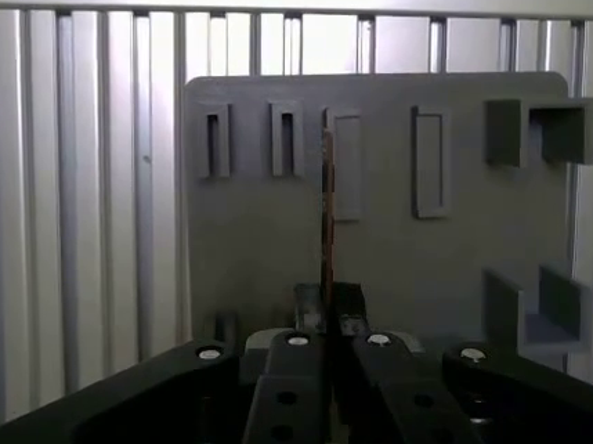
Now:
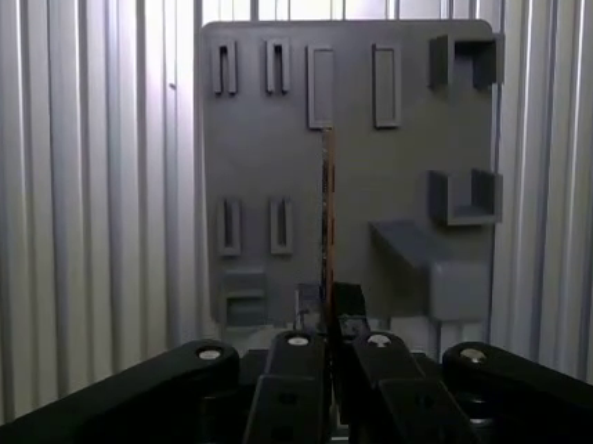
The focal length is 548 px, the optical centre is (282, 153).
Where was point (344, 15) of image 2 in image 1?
[374, 66]
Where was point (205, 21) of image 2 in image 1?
[189, 75]
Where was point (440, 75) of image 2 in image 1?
[505, 151]
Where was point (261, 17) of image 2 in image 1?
[264, 69]
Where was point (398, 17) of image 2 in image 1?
[445, 68]
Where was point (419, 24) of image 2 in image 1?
[474, 79]
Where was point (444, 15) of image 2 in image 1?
[504, 66]
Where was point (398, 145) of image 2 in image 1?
[445, 238]
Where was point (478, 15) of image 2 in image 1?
[549, 66]
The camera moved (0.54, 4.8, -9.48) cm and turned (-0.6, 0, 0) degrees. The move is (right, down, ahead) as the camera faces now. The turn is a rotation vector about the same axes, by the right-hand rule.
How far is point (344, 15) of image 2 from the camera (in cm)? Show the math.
Match in image 1: (374, 66)
Lens distortion: small
Without the rotation = (374, 66) rotated by (0.6, 0, 0) degrees = (374, 60)
Parallax in y = 60 - 15 = 45 px
Pixels from centre = 60 - 153 = -93 px
Depth = (focal length × move down - pixels from centre × move ahead) / parallax = (548 × 4.8 - (-93) × (-9.48)) / 45 = (2630.4 - 881.64) / 45 = 1748.76 / 45 = 38.9 cm
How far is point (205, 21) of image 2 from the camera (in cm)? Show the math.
Match in image 1: (189, 75)
Lens distortion: small
Without the rotation = (189, 75) rotated by (0.6, 0, 0) degrees = (189, 69)
Parallax in y = 69 - 21 = 48 px
Pixels from centre = 69 - 153 = -84 px
Depth = (focal length × move down - pixels from centre × move ahead) / parallax = (548 × 4.8 - (-84) × (-9.48)) / 48 = (2630.4 - 796.32) / 48 = 1834.08 / 48 = 38.2 cm
